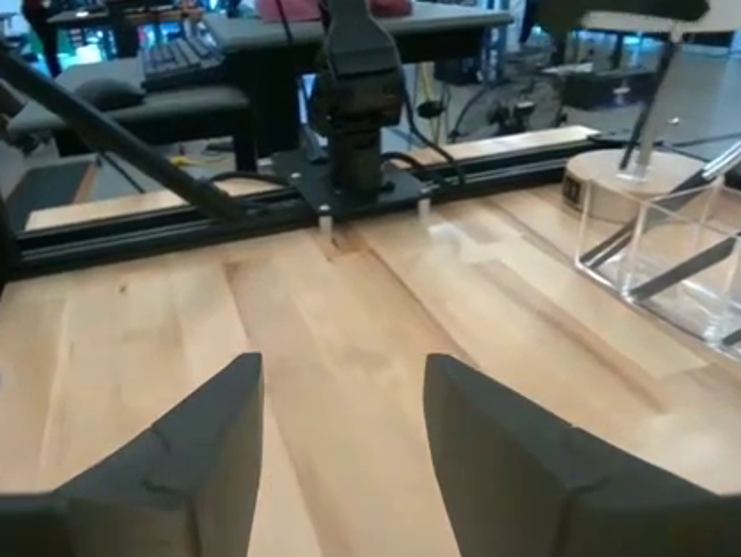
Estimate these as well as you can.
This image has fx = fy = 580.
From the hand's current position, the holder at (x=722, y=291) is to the right.
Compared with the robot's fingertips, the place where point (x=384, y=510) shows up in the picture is lower.
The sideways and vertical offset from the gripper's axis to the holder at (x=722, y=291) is 27.8 cm to the right and 8.7 cm down.
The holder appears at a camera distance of 38.6 cm.
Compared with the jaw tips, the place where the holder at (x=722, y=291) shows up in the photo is higher.
